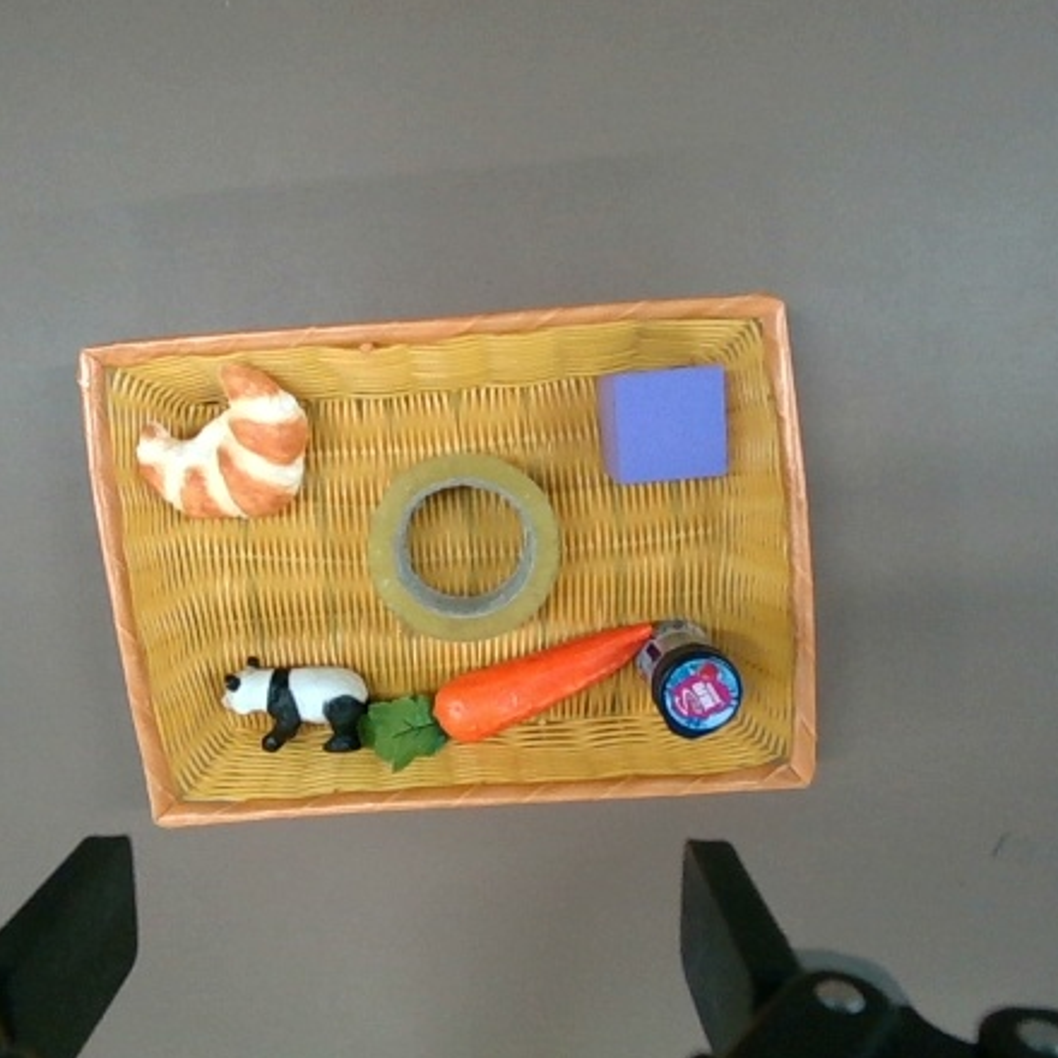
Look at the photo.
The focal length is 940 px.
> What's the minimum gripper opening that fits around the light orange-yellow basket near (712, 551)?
Roughly 28 centimeters.
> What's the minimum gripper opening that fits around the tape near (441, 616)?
Roughly 11 centimeters.
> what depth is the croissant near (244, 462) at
Maybe 54 centimeters.
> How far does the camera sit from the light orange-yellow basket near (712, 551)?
Somewhere near 59 centimeters.
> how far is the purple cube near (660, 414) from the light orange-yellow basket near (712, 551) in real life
Somewhere around 11 centimeters.
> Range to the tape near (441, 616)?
55 centimeters, roughly.
